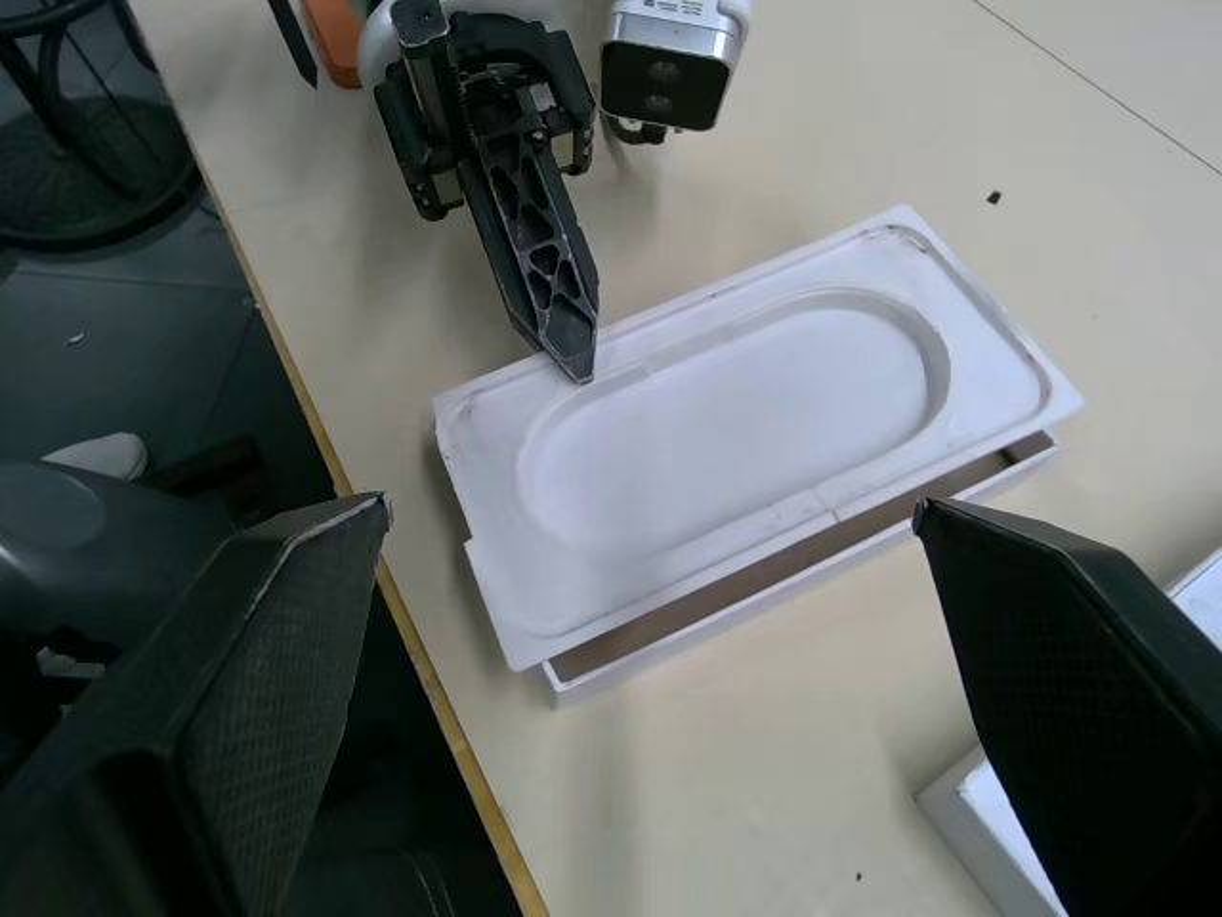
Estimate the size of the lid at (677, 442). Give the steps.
Actual size ≈ 17.1 cm
Opposite edges: (473, 538), (990, 297)
Size in the image = √((990 - 473)² + (538 - 297)²) = 570 px
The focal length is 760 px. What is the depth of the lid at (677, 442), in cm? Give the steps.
Distance from the camera = focal length · actual size / size in the image = 760 · 17.1 / 570 = 22.8 cm
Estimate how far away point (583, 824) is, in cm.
19.6
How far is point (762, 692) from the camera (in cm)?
20.5
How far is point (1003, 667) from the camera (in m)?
0.081
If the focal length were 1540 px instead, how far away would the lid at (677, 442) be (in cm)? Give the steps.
Distance from the camera = focal length · actual size / size in the image = 1540 · 17.1 / 570 = 46.2 cm
